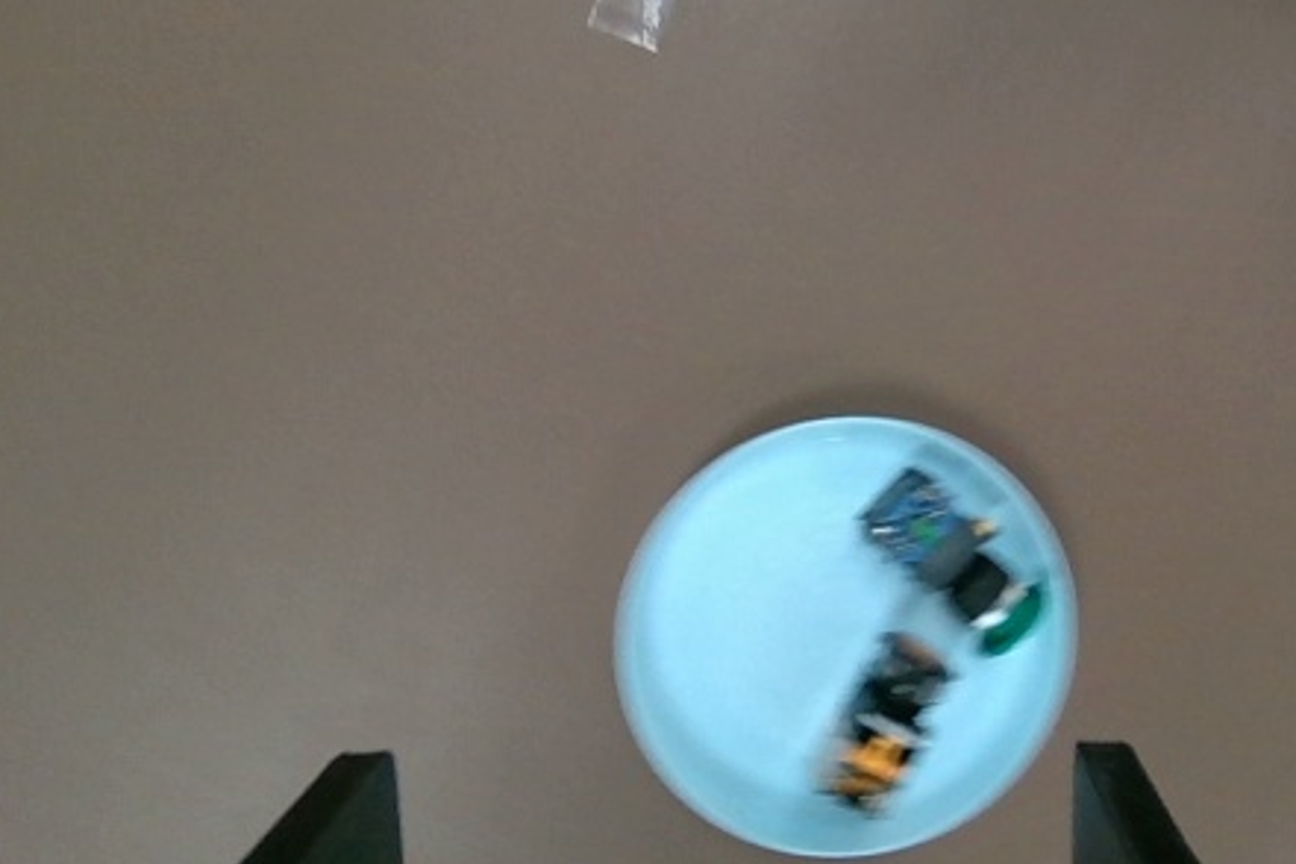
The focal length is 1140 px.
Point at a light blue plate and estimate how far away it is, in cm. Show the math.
Position in the image: (756, 606)
Opposite edges: (618, 637), (1074, 637)
Size in the image = 1074 - 618 = 456 px
Physical size ≈ 18.6 cm
Distance from the camera = focal length * physical size / size in the image = 1140 * 18.6 / 456 = 46.5 cm
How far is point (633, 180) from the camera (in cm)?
45.5
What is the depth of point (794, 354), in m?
0.467
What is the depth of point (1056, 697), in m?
0.471
